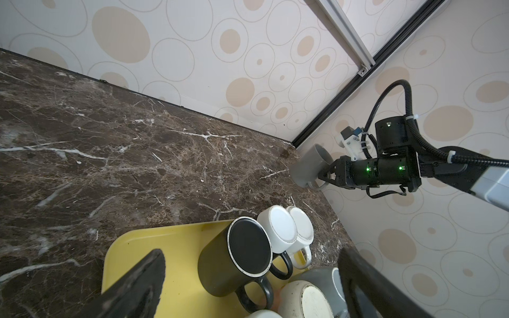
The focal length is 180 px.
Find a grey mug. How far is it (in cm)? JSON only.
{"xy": [317, 159], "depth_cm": 49.8}
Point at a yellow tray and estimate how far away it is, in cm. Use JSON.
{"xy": [186, 300], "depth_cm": 25.3}
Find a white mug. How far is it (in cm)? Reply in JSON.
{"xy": [303, 222], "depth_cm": 39.0}
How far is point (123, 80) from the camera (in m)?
0.46
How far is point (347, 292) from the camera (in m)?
0.09
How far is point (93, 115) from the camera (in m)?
0.34
